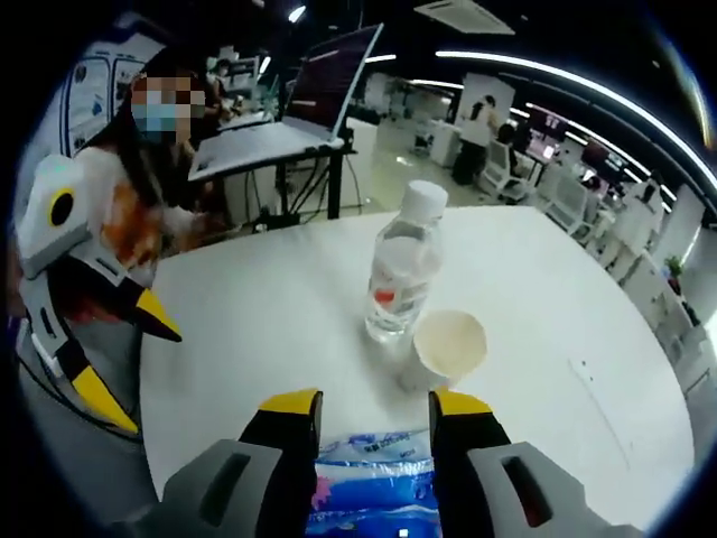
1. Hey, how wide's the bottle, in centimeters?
about 5.8 centimetres
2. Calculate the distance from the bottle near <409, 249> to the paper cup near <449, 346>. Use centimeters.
about 9.2 centimetres
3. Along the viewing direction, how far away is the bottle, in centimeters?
about 18.2 centimetres
